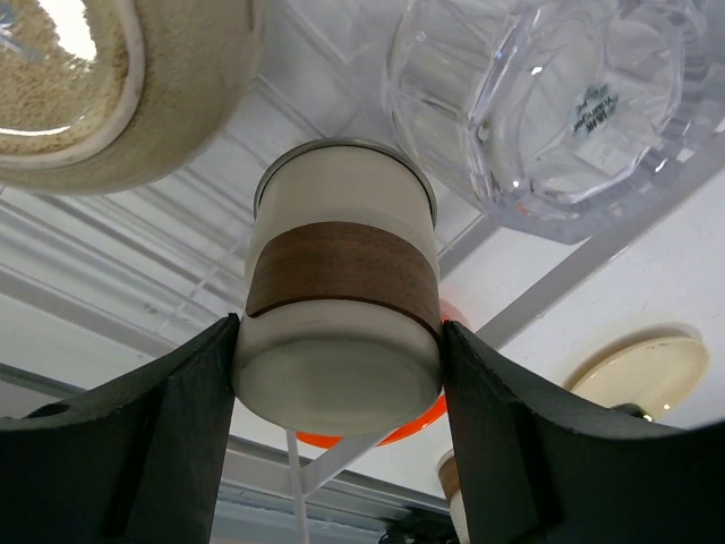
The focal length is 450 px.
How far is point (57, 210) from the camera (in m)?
0.22
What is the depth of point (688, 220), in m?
0.32
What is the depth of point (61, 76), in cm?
9.4
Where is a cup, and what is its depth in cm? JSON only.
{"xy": [338, 357], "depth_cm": 11.7}
